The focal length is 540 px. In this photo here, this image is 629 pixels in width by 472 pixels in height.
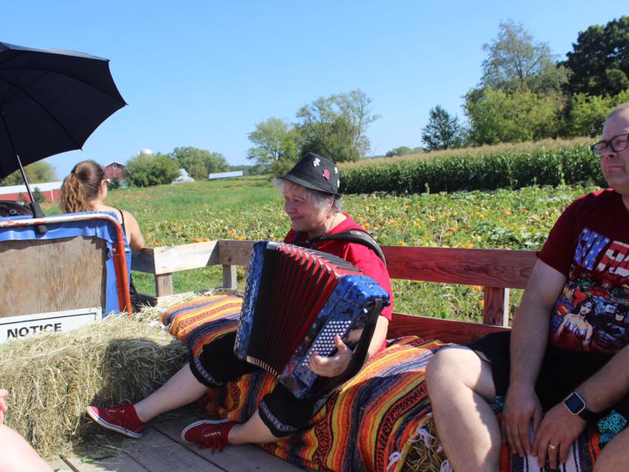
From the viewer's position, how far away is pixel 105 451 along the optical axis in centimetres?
290

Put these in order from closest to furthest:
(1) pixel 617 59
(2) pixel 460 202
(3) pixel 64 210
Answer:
(3) pixel 64 210 < (2) pixel 460 202 < (1) pixel 617 59

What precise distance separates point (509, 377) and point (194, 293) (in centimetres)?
307

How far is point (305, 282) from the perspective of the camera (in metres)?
2.46

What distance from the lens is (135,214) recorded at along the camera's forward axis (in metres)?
22.0

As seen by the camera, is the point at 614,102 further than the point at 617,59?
No

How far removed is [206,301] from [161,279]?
557mm

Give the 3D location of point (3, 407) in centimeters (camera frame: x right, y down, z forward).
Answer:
(-125, 69, 213)

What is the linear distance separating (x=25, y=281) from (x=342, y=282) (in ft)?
6.80

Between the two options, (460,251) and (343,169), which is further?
(343,169)

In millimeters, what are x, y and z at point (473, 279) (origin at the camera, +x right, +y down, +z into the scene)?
(928, 252, 3146)

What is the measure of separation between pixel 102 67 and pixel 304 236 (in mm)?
2255

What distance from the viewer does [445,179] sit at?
1045 inches

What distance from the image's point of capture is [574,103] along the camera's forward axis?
45.2 metres

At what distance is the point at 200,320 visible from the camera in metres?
3.70

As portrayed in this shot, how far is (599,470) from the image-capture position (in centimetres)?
168

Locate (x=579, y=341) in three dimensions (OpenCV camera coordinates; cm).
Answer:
(108, 43, 220)

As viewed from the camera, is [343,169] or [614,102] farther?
[614,102]

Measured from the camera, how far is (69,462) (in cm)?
282

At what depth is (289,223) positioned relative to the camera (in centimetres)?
1086

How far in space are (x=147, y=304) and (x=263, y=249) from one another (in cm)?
219

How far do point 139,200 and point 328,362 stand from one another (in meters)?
33.7

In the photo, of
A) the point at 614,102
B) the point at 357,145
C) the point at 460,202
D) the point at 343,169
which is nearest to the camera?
the point at 460,202
